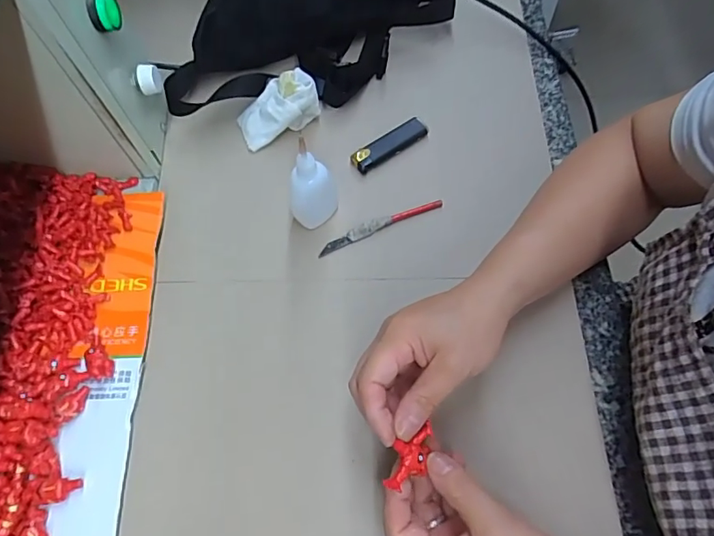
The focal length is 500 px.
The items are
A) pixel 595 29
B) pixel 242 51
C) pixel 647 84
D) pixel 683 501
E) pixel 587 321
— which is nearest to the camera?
pixel 683 501

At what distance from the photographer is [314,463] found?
1.234 ft

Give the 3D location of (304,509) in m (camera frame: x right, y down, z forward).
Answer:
(-0.038, 0.174, 0.361)

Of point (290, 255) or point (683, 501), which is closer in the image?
point (683, 501)

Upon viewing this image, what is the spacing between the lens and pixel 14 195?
1.441 feet

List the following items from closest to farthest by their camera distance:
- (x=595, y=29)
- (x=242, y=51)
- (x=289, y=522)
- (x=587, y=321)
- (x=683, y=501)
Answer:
(x=683, y=501) < (x=289, y=522) < (x=587, y=321) < (x=242, y=51) < (x=595, y=29)

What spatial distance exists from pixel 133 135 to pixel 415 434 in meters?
0.347

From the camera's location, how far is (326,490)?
0.368 meters

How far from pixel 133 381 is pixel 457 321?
0.261 meters

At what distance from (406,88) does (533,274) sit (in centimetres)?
30.7

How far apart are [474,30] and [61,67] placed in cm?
41.9

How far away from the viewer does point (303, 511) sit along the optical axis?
36.1cm

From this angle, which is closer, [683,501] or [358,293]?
[683,501]

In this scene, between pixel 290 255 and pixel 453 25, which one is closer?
pixel 290 255

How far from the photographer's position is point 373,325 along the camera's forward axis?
17.09 inches

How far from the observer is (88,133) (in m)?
0.423

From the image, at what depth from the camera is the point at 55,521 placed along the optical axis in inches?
13.92

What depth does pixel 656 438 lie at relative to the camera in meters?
0.301

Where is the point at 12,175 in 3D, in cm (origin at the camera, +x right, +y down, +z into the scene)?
(-30.7, -8.2, 44.8)

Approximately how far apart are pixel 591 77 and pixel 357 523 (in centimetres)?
172.5

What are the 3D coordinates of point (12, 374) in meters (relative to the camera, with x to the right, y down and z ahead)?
(-0.266, 0.082, 0.387)

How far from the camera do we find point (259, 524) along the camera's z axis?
35.5 cm

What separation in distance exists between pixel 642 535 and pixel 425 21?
0.513 metres
